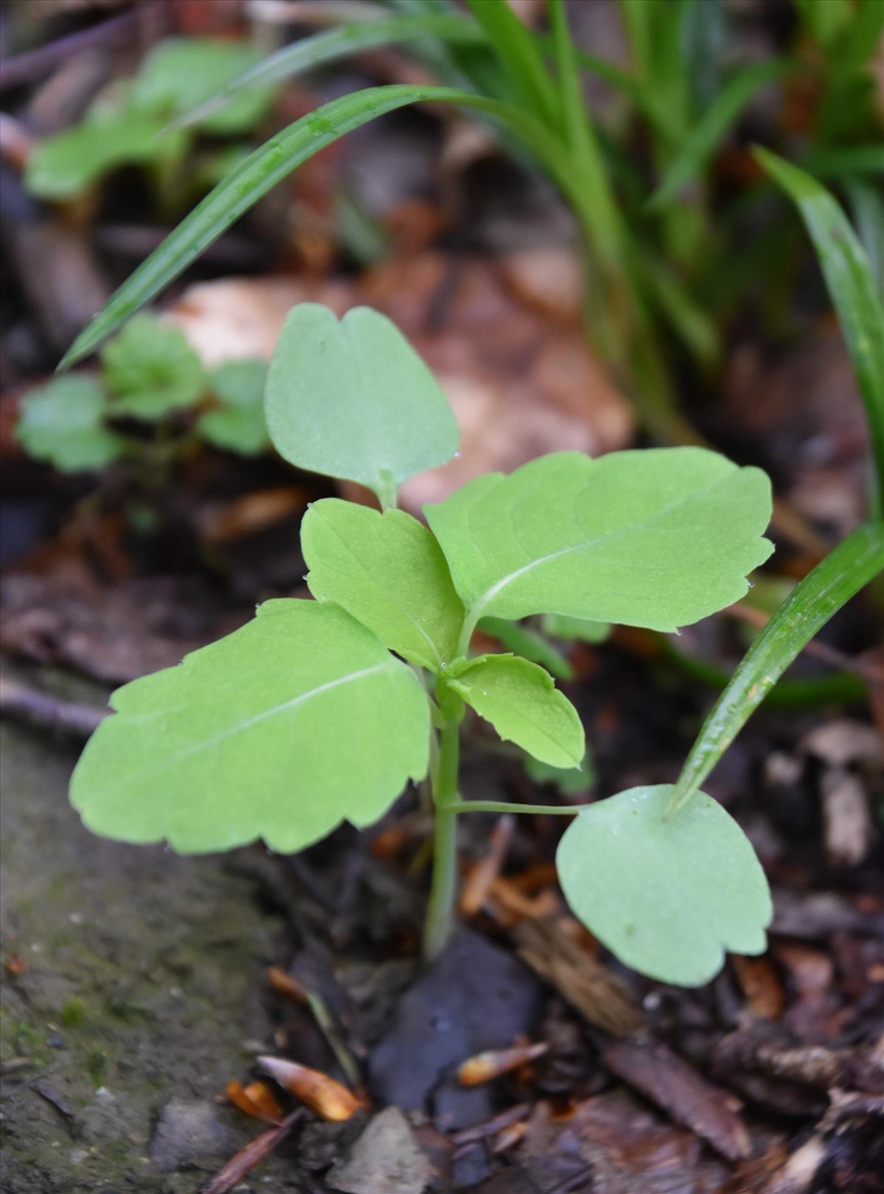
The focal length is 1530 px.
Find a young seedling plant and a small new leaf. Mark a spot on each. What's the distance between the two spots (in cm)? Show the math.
Young seedling plant: at (416, 663), depth ≈ 15.8 cm
Small new leaf: at (257, 739), depth ≈ 14.7 cm
Difference in the image plane ≈ 1.6 cm
Depth difference = 15.8 − 14.7 = 1.1 cm
Total distance = √(difference in the image plane² + depth difference²) = √(1.6² + 1.1²) = 1.9 cm
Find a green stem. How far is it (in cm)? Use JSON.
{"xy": [443, 832], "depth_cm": 17.0}
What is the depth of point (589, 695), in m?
0.23
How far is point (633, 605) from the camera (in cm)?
15.6
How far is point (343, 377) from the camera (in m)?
0.17
